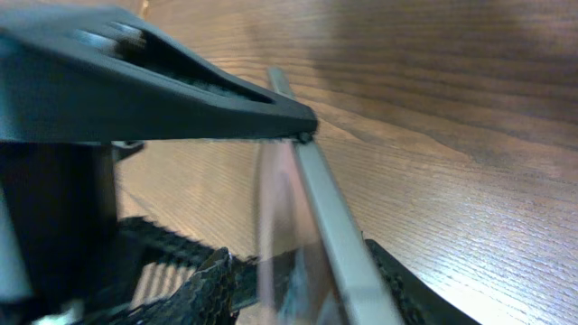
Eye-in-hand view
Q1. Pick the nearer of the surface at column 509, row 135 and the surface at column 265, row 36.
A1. The surface at column 509, row 135.

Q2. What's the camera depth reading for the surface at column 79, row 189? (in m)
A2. Approximately 0.109 m.

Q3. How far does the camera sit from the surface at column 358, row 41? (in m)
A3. Approximately 0.270 m.

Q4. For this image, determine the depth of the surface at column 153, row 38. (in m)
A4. Approximately 0.093 m.

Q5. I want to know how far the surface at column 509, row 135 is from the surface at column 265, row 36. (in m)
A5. Approximately 0.279 m.

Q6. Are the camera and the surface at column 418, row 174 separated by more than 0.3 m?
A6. Nope.

